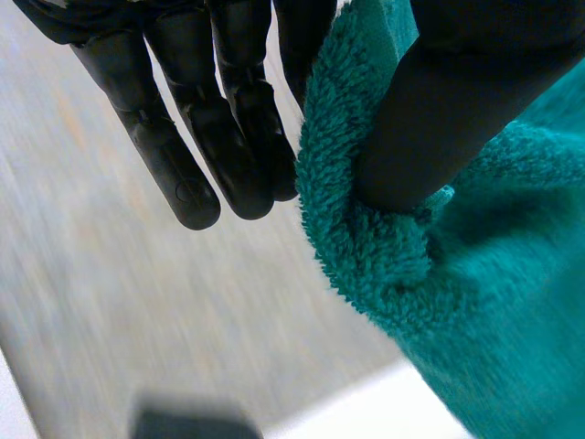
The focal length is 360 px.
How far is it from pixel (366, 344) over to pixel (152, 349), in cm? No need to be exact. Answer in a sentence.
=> From pixel (366, 344) to pixel (152, 349) it is 34cm.
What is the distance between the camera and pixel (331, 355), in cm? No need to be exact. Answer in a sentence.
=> Pixel (331, 355) is at a depth of 58cm.
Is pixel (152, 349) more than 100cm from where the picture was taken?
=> no
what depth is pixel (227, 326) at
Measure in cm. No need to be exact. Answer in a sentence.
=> The camera sees pixel (227, 326) at a depth of 57cm.
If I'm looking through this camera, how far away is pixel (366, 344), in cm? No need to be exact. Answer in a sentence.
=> The camera's distance to pixel (366, 344) comes out to 58cm.
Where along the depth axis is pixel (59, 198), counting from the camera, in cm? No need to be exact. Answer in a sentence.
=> The camera sees pixel (59, 198) at a depth of 57cm.
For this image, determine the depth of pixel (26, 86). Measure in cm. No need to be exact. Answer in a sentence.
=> Along the camera's viewing axis, pixel (26, 86) is 58cm out.
